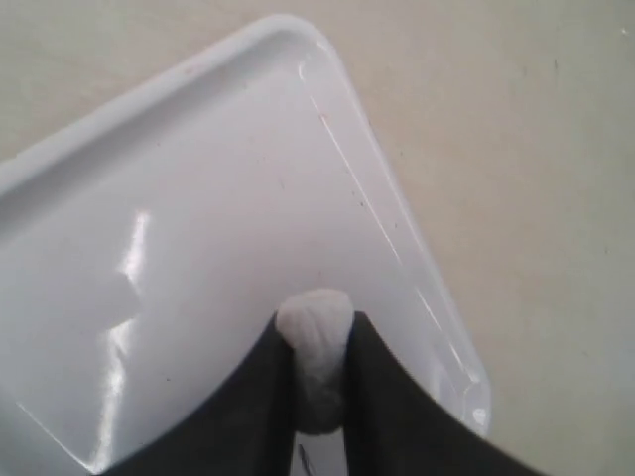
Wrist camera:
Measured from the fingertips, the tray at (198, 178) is 3.5 inches away.
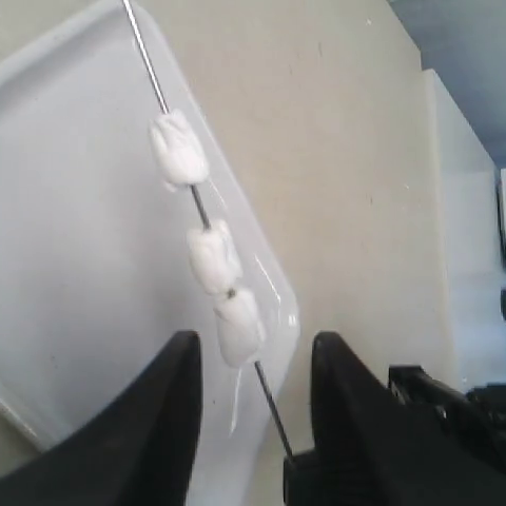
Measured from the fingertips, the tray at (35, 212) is 5.6 inches away.
